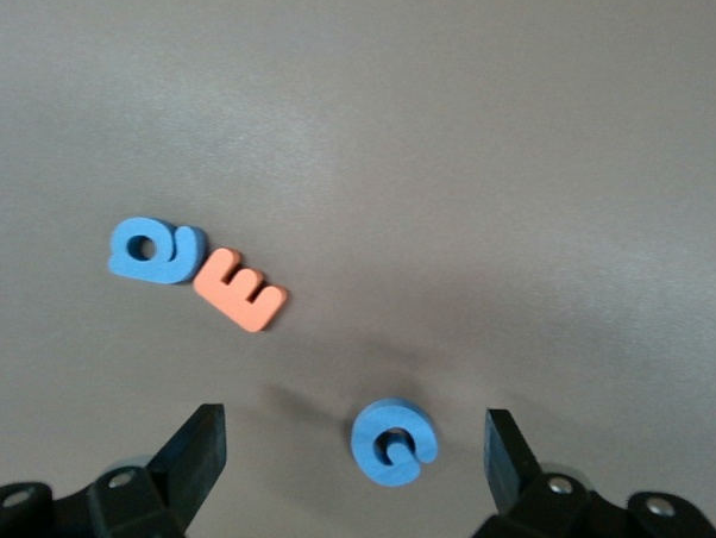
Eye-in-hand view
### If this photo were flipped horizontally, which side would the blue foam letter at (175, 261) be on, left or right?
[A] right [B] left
A

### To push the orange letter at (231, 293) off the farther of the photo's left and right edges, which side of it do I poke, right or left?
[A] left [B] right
A

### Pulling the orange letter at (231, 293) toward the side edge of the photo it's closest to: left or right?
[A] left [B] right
A

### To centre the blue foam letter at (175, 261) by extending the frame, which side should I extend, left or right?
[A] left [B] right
A

